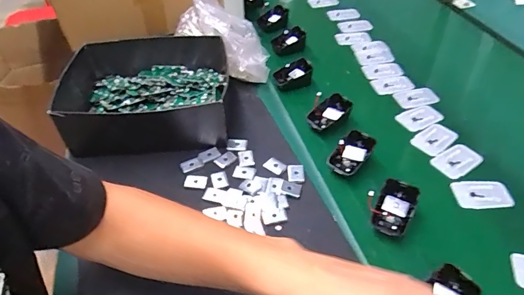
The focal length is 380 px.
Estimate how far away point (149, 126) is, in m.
0.57
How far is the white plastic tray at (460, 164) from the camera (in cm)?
55.6
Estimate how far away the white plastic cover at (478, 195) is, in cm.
51.3
